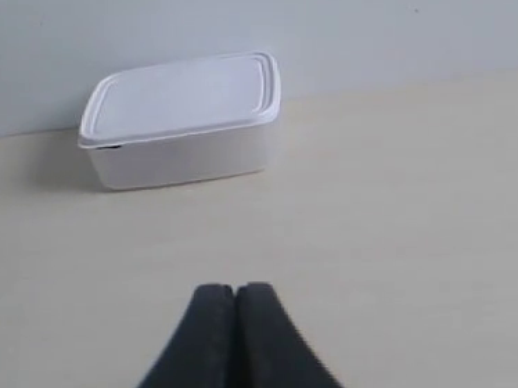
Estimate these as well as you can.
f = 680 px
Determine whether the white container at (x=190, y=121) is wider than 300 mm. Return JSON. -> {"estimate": false}
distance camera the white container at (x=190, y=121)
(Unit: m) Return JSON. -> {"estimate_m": 0.616}
